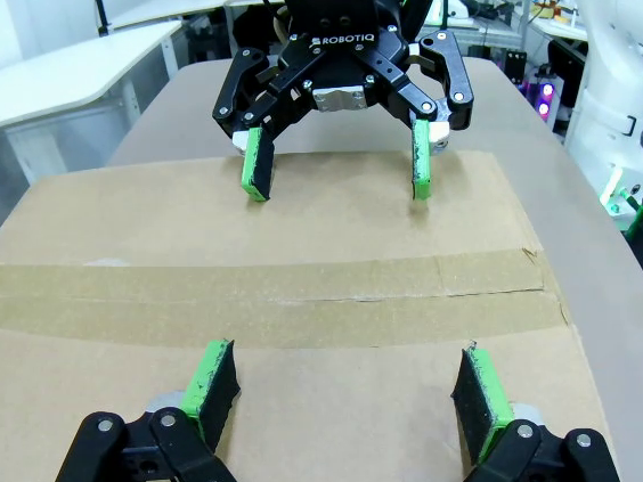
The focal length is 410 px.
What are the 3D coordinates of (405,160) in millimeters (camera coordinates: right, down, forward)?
(54, -52, 261)

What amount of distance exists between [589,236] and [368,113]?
31.4 centimetres

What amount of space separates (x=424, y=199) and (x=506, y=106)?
1.374 feet

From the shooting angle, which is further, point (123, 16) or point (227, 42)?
point (227, 42)

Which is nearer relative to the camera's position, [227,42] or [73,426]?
[73,426]

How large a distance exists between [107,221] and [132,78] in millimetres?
1180

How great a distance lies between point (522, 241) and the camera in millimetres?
203

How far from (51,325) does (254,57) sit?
0.654 ft

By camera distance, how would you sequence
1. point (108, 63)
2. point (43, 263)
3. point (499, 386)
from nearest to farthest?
point (499, 386) → point (43, 263) → point (108, 63)

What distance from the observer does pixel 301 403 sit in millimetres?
146

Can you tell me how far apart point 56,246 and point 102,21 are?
4.810ft

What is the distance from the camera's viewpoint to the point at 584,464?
73 mm

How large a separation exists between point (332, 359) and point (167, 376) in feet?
0.23

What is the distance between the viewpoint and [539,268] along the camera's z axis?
189mm

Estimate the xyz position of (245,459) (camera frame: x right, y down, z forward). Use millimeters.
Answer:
(-27, 78, 132)

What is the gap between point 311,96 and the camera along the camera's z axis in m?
0.24

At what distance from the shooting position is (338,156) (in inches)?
10.53

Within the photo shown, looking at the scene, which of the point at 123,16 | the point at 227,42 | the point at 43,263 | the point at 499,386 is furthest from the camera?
the point at 227,42

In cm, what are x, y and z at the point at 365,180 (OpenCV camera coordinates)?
(2.7, -3.7, 24.8)

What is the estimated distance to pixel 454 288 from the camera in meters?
0.18

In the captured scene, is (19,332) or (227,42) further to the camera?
(227,42)

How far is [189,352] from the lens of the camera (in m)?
0.17

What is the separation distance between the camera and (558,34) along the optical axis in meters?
1.25
